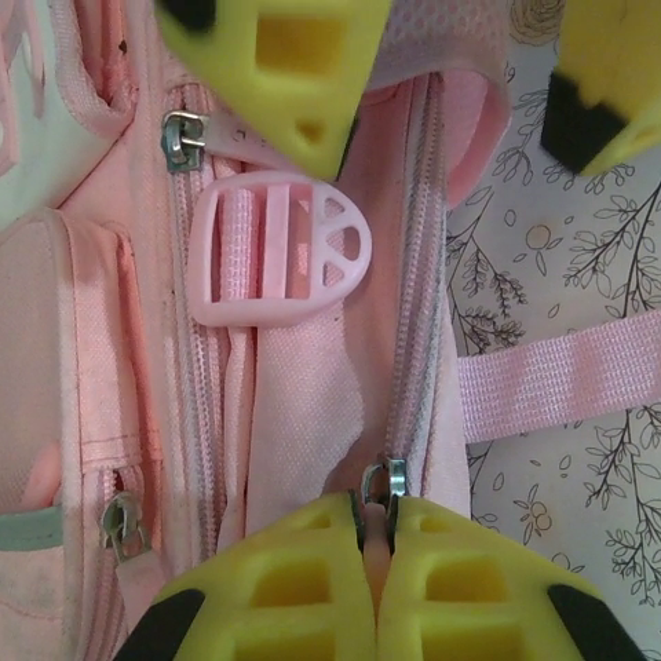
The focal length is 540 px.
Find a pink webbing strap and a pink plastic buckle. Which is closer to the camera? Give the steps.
Pink webbing strap: at (609, 365), depth ≈ 15.8 cm
Pink plastic buckle: at (281, 255), depth ≈ 11.1 cm
Compare the depths: 11.1 < 15.8
Closer: pink plastic buckle
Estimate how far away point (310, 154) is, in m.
0.081
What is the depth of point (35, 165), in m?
0.176
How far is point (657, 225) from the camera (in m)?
0.168
